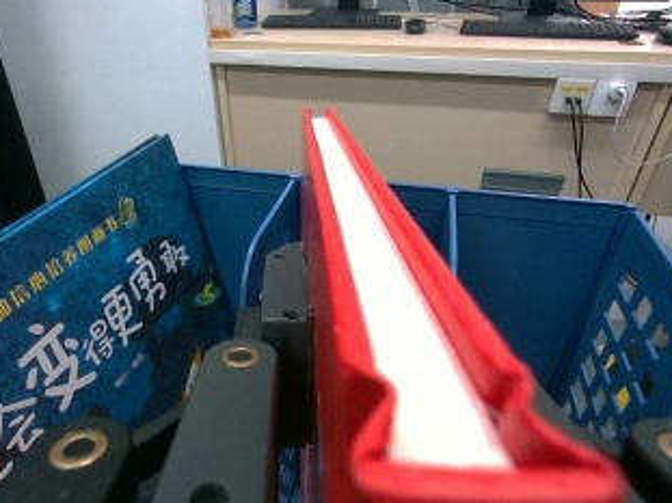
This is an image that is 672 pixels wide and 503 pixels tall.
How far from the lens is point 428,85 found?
127.6 cm

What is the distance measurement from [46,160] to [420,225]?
1.85 metres

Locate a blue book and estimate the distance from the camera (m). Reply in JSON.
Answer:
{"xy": [20, 350], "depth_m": 0.168}

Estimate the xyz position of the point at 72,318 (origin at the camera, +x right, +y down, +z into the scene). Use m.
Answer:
(-0.113, 0.029, 0.191)

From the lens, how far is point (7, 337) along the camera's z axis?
0.16 metres

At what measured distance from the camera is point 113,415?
0.703ft

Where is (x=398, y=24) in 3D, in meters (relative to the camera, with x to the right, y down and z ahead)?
(0.186, -0.685, 1.435)

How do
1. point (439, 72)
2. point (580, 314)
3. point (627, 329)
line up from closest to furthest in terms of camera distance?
point (627, 329) < point (580, 314) < point (439, 72)

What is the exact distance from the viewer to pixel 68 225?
18.9cm

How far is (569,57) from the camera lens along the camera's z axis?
1.20 m

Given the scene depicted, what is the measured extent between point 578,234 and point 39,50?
67.63 inches

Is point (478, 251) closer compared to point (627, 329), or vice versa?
point (627, 329)

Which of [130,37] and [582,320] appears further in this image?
[130,37]

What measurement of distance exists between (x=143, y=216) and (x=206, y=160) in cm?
137.2

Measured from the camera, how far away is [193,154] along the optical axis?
153.2cm

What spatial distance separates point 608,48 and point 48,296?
1391 millimetres

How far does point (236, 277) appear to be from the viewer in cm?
30.4

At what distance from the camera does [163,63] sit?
1369 millimetres
